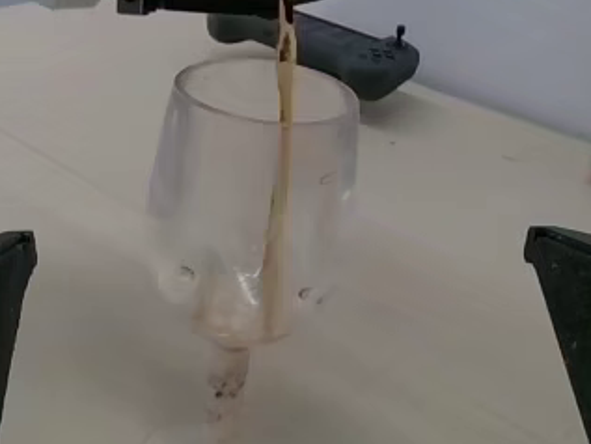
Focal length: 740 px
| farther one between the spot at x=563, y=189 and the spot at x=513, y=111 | the spot at x=513, y=111 |
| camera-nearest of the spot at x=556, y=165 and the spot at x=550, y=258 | the spot at x=550, y=258 |
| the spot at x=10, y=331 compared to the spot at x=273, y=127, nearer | the spot at x=10, y=331 |
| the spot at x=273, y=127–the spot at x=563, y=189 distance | 17.4 inches |
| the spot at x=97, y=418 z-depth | 12.7 inches |
